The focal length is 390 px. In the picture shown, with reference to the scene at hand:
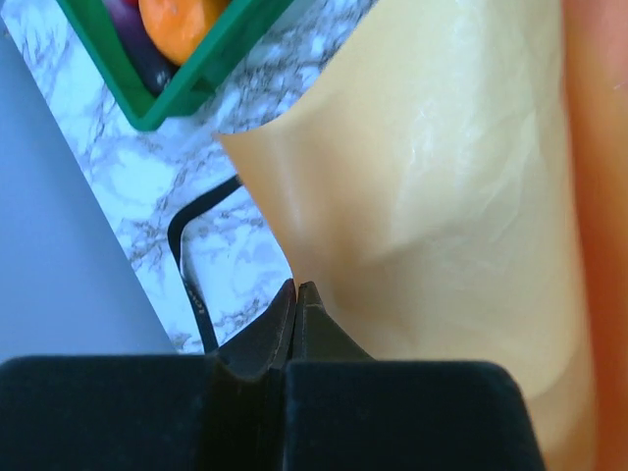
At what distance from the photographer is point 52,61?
0.462 metres

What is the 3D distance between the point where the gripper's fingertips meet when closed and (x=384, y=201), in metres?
0.114

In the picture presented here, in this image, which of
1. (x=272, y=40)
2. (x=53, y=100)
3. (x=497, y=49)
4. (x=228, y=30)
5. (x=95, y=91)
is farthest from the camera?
(x=53, y=100)

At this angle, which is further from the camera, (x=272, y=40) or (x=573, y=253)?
(x=272, y=40)

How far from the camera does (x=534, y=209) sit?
0.227m

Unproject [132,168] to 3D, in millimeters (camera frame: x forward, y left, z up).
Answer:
(443, 213, 83)

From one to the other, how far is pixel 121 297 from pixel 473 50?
1.547 feet

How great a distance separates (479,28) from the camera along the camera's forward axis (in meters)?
0.217

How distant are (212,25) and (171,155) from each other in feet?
0.519

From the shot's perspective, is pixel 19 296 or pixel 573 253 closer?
pixel 573 253

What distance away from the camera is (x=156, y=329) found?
0.496 meters

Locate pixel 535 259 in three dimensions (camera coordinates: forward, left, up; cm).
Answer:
(22.9, -13.1, -1.2)

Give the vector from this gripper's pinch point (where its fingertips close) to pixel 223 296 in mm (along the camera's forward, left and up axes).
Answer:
(277, 97, -44)

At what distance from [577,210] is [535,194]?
36 millimetres

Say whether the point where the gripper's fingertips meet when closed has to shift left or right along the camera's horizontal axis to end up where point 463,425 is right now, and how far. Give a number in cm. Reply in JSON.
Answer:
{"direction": "right", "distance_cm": 1.8}

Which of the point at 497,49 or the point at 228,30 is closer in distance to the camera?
the point at 497,49

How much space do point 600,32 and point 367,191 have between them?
15.9 centimetres

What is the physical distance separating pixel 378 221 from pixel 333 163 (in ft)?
0.150

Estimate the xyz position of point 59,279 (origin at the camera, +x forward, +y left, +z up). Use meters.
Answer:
(0.448, 0.303, -0.046)

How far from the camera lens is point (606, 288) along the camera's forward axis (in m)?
0.237

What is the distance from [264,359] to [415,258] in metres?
0.182

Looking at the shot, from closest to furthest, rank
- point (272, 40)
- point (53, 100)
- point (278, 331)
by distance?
point (278, 331), point (272, 40), point (53, 100)

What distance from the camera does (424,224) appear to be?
240mm

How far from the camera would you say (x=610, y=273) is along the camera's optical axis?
23.5 cm

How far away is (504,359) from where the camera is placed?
236 mm

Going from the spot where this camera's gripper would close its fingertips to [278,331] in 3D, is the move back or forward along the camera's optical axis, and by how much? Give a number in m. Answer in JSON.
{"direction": "back", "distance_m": 0.056}

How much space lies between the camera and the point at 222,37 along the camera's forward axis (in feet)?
0.920
